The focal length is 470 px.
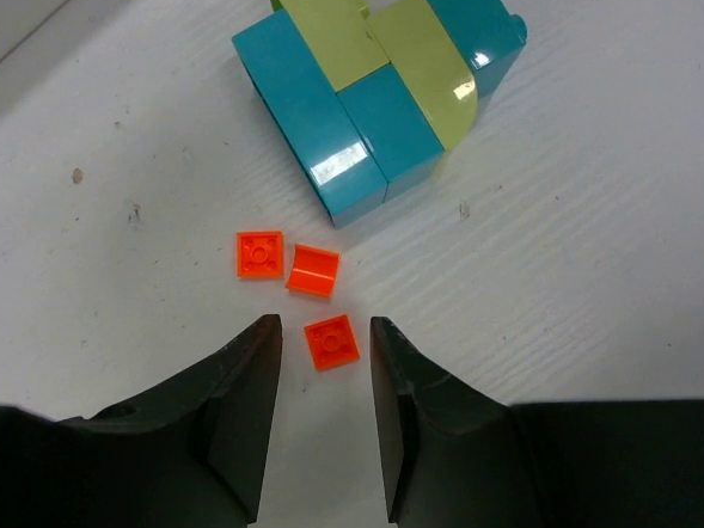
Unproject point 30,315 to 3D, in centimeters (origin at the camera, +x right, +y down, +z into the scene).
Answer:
(-11.9, 1.9, 17.0)

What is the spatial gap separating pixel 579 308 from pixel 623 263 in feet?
0.07

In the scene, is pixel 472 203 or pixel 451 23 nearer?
pixel 451 23

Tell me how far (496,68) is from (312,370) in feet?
0.39

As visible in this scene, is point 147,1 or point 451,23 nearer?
point 451,23

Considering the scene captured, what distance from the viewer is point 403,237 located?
0.17 metres

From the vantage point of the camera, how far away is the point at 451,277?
16.8 cm

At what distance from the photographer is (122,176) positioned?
173mm

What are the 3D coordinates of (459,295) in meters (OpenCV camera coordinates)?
(0.038, 0.011, 0.167)

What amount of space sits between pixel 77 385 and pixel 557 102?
20.4cm

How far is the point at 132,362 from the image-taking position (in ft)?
0.55

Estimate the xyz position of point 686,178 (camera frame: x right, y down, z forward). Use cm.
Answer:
(12.1, -3.1, 16.9)

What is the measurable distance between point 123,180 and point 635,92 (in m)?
0.19

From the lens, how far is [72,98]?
0.576 ft

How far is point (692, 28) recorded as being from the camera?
173 millimetres

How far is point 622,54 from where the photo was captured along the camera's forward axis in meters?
0.17

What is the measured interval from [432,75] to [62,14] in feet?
0.47

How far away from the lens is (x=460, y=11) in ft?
0.47

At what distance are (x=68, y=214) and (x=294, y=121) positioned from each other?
97 millimetres

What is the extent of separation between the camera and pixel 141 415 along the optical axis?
72mm
